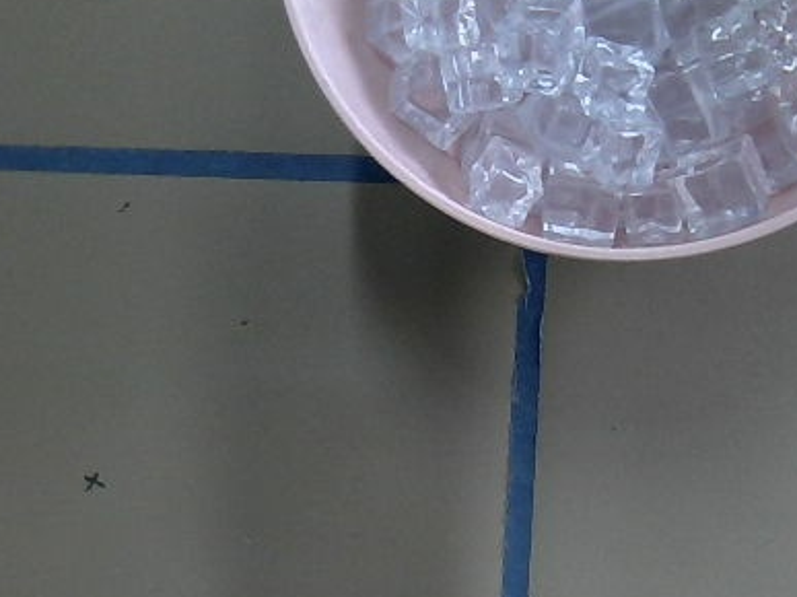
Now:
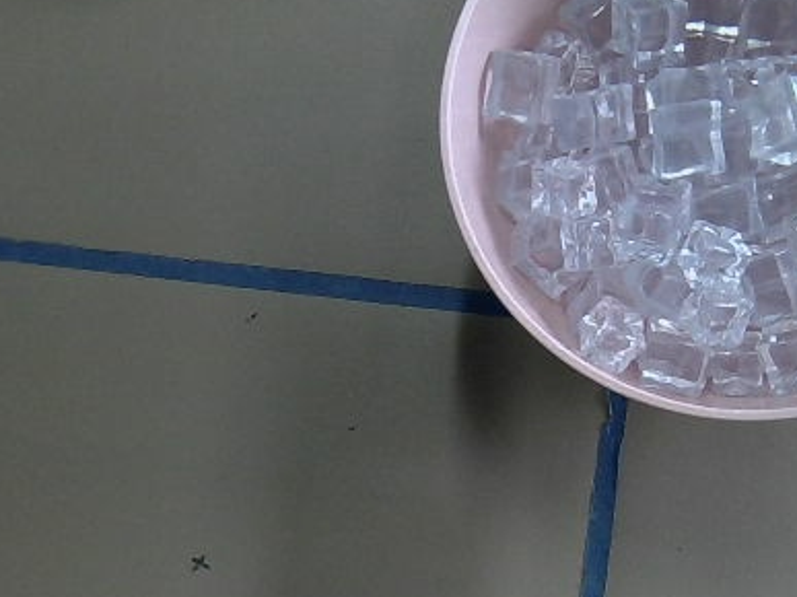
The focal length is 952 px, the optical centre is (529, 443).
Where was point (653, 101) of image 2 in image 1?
out of view
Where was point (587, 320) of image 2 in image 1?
[476, 167]
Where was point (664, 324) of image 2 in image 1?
[568, 168]
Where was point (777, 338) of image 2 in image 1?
[694, 170]
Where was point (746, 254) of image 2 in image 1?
[649, 72]
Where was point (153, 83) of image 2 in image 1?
out of view
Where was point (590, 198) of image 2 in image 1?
[470, 25]
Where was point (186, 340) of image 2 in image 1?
[54, 238]
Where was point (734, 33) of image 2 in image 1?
out of view
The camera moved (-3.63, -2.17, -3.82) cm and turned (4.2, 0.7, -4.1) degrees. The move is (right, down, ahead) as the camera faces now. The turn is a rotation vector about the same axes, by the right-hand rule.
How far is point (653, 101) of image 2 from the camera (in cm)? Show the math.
In image 1: out of view, so can't triangulate
Depth ≈ 34.9 cm
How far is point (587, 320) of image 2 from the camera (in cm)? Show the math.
In image 1: (476, 167)
Lens distortion: small
With the camera's turn undone = (476, 167) rotated by (-4.2, -0.7, 4.1) degrees = (482, 238)
Disparity in x = 482 - 587 = -105 px
Pixels from centre = 482 - 529 = -47 px
Depth = (focal length · move right - pixels from centre · move ahead) / disparity = (952 · (-3.63) - (-47) · (-3.82)) / (-105) = (-3455.76 - 179.54) / (-105) = -3635.3 / (-105) = 34.6 cm
